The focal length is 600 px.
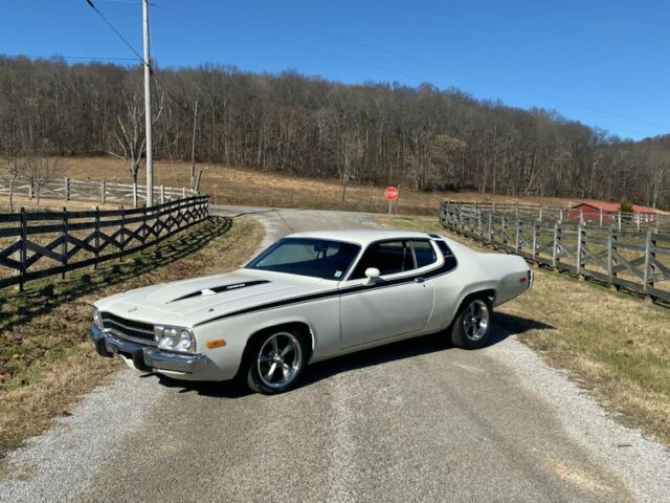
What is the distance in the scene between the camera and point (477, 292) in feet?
23.6

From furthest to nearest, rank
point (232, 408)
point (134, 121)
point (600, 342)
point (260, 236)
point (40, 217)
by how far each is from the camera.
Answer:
1. point (134, 121)
2. point (260, 236)
3. point (40, 217)
4. point (600, 342)
5. point (232, 408)

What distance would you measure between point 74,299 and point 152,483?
269 inches

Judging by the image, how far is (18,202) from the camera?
101 ft

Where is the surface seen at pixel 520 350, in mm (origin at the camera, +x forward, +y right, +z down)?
(7379, 2301, 1225)

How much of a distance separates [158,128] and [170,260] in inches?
1535

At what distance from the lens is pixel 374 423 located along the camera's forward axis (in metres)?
4.69

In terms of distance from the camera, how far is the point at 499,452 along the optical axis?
420 centimetres

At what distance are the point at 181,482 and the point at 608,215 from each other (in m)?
49.2

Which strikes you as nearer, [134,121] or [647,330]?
[647,330]

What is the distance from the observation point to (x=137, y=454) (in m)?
4.04

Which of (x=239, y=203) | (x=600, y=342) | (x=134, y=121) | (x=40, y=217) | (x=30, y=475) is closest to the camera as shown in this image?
(x=30, y=475)

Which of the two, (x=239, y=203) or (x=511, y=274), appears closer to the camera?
(x=511, y=274)

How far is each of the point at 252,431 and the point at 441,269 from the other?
3164mm

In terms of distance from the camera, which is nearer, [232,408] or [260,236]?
[232,408]

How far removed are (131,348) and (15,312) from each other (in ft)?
14.2

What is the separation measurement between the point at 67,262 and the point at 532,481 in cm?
1019

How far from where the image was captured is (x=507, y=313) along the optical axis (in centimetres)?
978

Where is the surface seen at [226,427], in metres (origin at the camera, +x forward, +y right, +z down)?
(4.54, -0.82, 1.33)

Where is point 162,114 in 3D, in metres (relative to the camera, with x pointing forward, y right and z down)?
(43.16, -12.47, -9.89)

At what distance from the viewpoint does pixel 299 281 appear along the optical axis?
5773 millimetres

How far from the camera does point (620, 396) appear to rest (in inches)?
223

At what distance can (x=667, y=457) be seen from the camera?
4.27 meters
